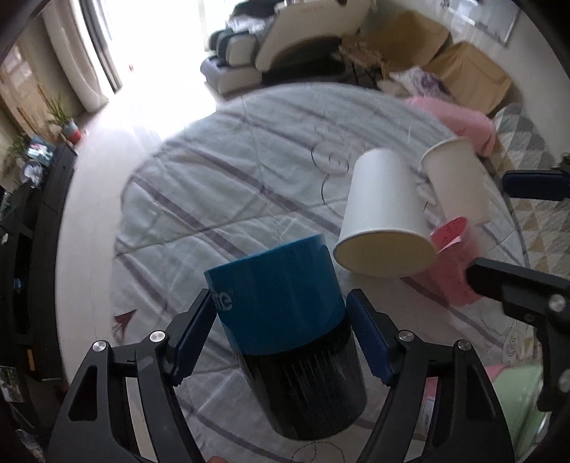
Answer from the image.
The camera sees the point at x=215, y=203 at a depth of 18.0 cm.
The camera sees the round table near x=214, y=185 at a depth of 18.6 cm.
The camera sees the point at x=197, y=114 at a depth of 123.3 cm.
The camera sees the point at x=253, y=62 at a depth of 113.6 cm.
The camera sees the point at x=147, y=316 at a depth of 14.3 cm.
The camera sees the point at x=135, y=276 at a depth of 15.4 cm.
